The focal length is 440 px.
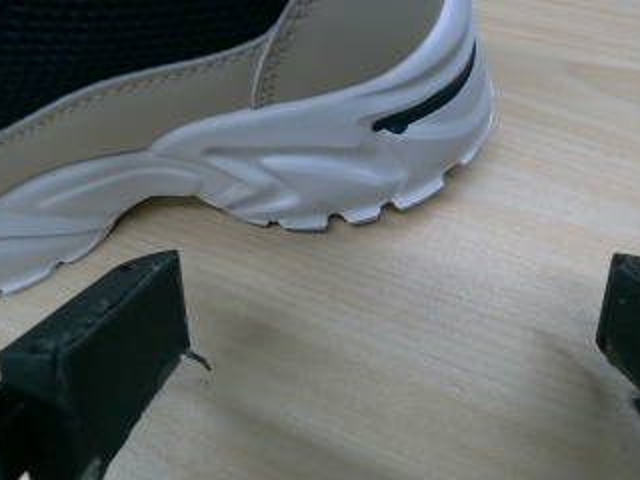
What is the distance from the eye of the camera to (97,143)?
3.76 inches

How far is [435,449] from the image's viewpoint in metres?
0.09

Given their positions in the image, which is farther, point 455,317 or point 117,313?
point 455,317

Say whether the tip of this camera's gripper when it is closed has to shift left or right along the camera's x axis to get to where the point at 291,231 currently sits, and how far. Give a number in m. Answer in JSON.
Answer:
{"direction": "left", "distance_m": 0.025}

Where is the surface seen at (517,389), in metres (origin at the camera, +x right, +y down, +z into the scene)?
(0.045, 0.034, 0.097)

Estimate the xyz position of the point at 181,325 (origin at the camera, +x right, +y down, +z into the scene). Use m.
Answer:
(-0.025, 0.016, 0.082)

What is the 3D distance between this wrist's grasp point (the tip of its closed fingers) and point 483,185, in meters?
0.04

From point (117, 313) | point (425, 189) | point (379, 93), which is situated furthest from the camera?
point (425, 189)

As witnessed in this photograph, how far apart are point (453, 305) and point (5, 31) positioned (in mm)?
103

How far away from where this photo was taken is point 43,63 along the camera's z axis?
0.08 meters

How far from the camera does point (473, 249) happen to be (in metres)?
0.12

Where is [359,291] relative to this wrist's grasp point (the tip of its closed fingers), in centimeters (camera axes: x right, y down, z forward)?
(-0.7, 0.7, 0.1)

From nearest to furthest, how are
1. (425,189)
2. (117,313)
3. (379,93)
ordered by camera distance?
(117,313) < (379,93) < (425,189)

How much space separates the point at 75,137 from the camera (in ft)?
0.30

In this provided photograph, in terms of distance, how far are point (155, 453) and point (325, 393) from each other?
0.04m

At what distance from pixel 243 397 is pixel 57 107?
0.07m

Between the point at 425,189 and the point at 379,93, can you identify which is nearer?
the point at 379,93

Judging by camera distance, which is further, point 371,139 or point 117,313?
point 371,139

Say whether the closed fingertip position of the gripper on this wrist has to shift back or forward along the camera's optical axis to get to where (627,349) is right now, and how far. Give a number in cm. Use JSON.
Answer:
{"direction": "back", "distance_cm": 3.8}

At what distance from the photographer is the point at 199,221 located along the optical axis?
128 mm

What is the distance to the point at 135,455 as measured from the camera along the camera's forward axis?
99 mm

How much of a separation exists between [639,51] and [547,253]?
0.09m

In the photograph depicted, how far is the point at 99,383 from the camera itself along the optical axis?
6.2cm

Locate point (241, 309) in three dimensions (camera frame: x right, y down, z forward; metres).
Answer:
(-0.020, 0.018, 0.113)

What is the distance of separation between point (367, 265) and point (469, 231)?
0.03 m

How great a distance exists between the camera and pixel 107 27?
73 millimetres

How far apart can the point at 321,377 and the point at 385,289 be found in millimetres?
27
